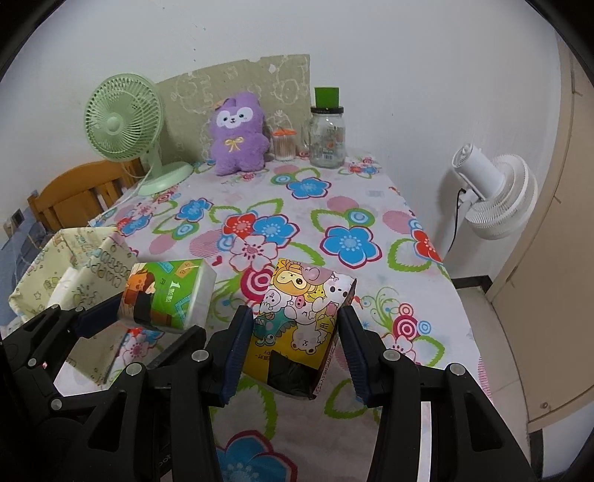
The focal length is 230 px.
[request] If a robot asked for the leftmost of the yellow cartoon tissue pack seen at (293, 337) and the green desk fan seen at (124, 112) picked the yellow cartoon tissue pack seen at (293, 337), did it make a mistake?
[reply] yes
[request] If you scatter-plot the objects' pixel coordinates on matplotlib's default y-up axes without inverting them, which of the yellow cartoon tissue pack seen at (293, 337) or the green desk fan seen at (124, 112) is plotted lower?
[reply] the green desk fan
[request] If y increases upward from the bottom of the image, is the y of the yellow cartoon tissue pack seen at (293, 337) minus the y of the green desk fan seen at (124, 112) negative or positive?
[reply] negative
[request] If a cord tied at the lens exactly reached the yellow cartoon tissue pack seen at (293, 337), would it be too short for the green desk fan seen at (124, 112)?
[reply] yes
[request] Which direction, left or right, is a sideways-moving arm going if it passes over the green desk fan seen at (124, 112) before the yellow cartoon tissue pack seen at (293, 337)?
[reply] right
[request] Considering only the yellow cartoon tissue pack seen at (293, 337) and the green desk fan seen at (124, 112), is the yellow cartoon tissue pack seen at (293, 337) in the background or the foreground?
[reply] the foreground
